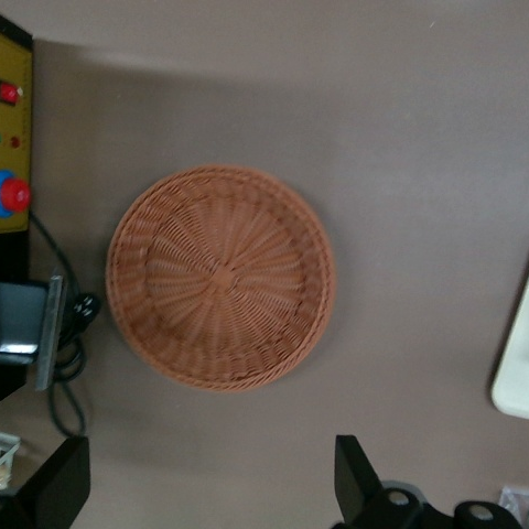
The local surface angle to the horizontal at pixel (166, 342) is 46°.
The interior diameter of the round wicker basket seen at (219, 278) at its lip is 27 cm.
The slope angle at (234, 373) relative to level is 49°.
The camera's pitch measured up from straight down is 9°.
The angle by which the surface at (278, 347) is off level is 43°.
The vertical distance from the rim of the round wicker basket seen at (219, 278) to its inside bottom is 4 cm.
